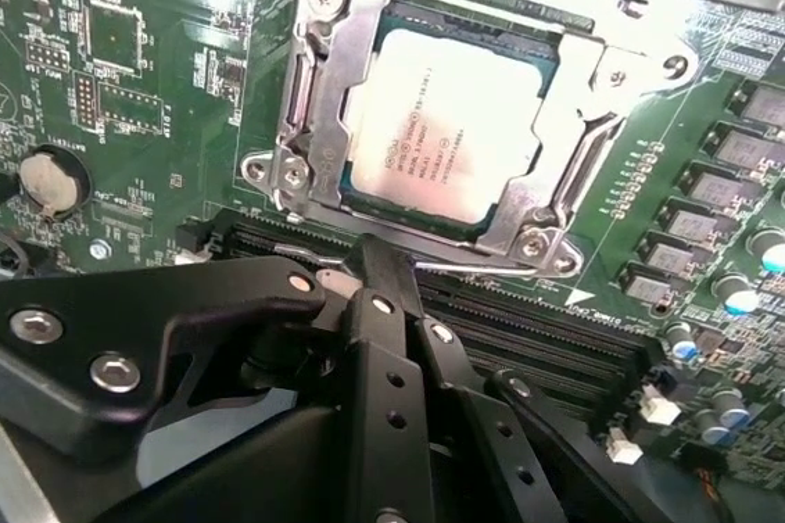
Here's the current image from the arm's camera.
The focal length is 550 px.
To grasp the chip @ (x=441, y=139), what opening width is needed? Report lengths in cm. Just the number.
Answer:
4.9
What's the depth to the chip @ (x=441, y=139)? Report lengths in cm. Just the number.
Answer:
14.0
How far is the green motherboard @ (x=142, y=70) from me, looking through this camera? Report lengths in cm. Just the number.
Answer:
15.5
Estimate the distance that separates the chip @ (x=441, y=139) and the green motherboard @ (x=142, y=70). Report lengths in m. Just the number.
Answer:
0.087
